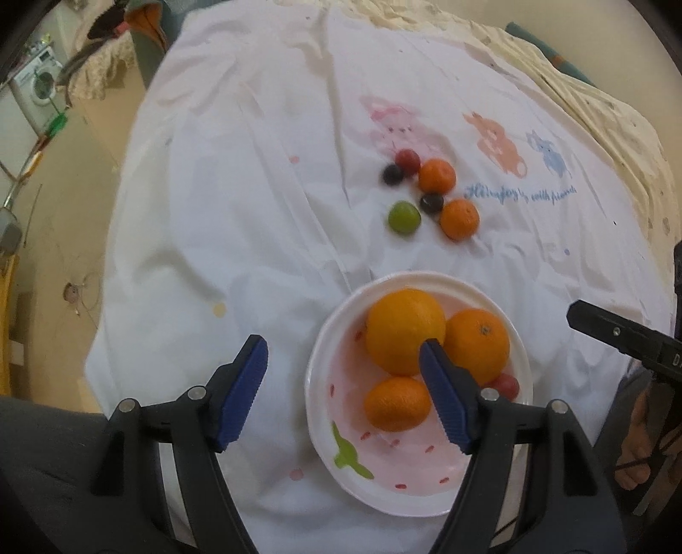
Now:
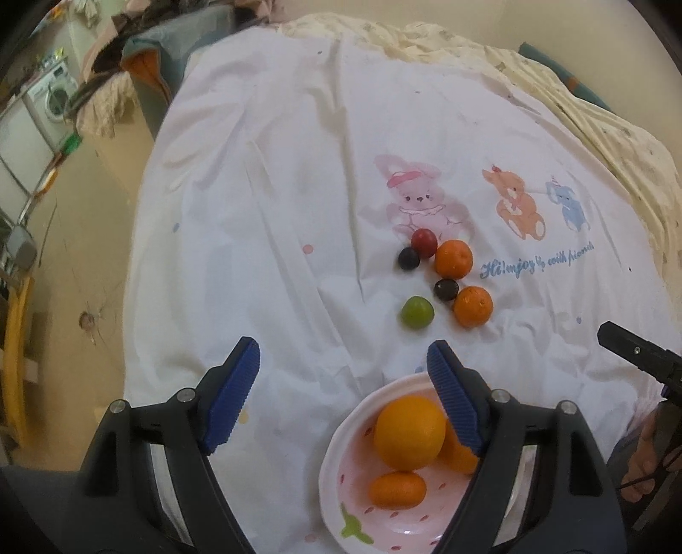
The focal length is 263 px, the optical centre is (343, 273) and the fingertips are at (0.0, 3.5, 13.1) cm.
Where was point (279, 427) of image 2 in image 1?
[259, 324]
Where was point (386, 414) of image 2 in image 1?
[377, 311]
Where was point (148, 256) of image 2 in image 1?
[137, 176]
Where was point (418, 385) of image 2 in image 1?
[408, 284]
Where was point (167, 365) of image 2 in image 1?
[145, 268]
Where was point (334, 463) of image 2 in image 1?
[322, 371]
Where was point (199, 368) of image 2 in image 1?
[178, 260]
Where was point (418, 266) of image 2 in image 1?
[402, 181]
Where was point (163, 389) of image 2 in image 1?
[139, 294]
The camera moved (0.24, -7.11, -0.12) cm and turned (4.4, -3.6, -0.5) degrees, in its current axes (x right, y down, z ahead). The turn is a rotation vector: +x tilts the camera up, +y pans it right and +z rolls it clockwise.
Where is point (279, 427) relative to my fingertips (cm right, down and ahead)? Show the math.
Same point in image 1: (259, 324)
Lens distortion: too large to triangulate
Depth ≈ 17.8 cm
Right of the camera ≈ -5.0 cm
Down from the camera ≈ 12.1 cm
Offset = (right, down, depth) - fingertips = (-5.0, 12.1, 17.8) - (0.0, 3.5, 13.1) = (-5.0, 8.6, 4.7) cm
Between the fingers? no
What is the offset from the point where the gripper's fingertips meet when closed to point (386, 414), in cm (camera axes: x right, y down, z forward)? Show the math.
Same point in image 1: (377, 311)
Lens distortion: too large to triangulate
Depth ≈ 17.6 cm
Right of the camera ≈ 3.3 cm
Down from the camera ≈ 10.6 cm
Offset = (right, down, depth) - fingertips = (3.3, 10.6, 17.6) - (0.0, 3.5, 13.1) = (3.3, 7.1, 4.5) cm
Between the fingers? no
